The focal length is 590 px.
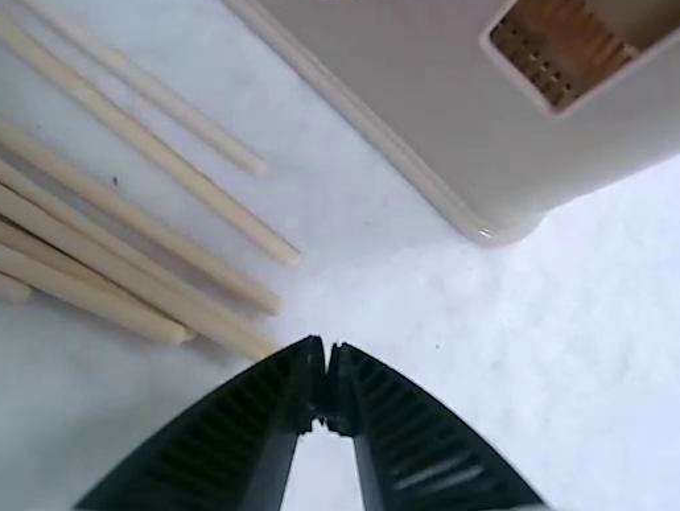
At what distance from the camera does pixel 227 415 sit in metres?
0.107

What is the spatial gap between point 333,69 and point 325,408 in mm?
98

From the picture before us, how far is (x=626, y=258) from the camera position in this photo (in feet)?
0.667

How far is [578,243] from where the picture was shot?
19.9 centimetres

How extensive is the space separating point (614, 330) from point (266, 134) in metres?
0.129

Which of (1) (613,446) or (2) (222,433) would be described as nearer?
(2) (222,433)

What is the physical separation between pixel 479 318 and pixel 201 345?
8.3 cm

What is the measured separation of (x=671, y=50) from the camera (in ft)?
0.343

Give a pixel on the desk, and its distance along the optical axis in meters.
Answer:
(604, 337), 0.194 meters

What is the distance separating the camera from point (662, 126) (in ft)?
0.390

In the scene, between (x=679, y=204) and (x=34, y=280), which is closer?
(x=34, y=280)

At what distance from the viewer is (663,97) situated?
0.371 feet

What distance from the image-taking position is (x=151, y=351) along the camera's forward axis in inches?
5.97

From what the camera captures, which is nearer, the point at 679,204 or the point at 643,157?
the point at 643,157

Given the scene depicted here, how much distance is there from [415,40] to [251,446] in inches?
3.92

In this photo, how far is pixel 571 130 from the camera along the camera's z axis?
133 millimetres

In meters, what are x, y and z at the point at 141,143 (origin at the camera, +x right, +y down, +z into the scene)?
(-0.052, -0.030, 0.159)

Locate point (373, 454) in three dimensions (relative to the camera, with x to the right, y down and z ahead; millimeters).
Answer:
(5, 32, 96)
